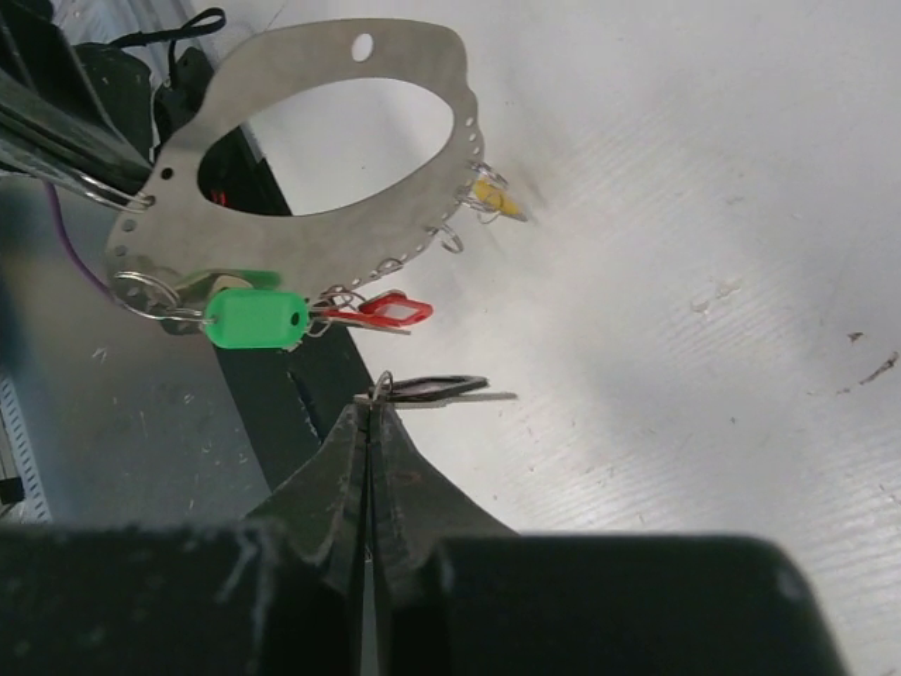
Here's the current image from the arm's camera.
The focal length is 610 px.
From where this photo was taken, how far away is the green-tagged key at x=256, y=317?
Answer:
21.6 cm
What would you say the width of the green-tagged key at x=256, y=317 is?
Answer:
2.1 cm
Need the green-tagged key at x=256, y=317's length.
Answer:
3.7 cm
